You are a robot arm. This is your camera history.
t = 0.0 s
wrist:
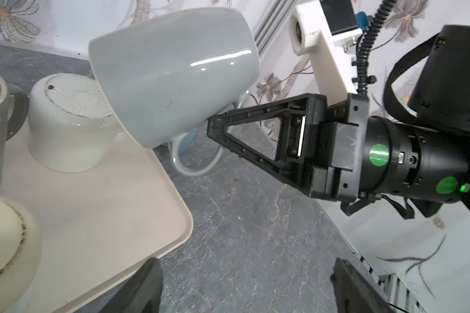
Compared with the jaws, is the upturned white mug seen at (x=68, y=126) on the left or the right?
Left
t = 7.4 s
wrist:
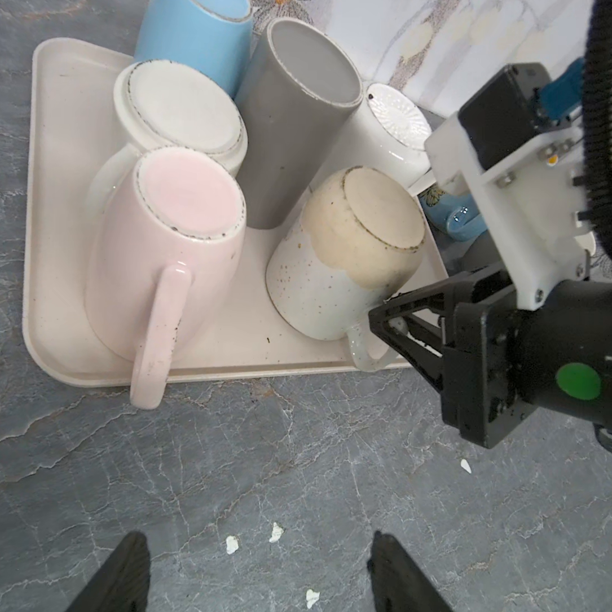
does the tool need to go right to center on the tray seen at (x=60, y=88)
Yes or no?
No
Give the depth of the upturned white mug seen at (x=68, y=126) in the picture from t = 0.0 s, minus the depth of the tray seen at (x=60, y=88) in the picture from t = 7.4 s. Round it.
-0.05 m
